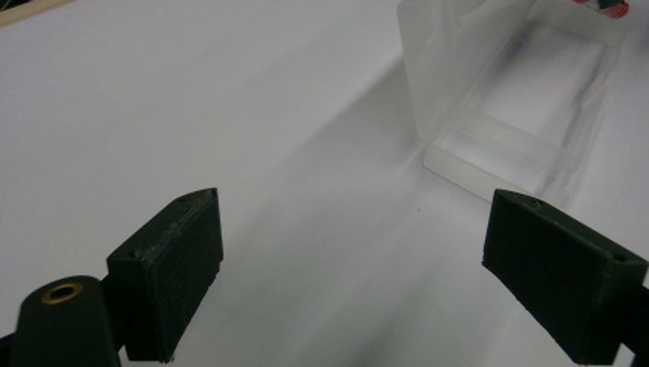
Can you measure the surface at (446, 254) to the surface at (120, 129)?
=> around 21.2 centimetres
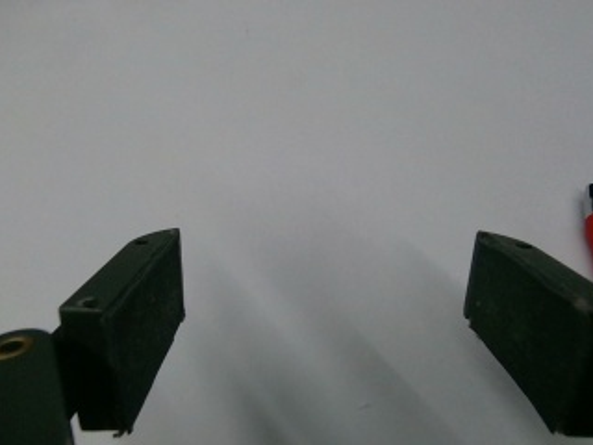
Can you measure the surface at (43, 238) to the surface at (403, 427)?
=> around 14.8 centimetres
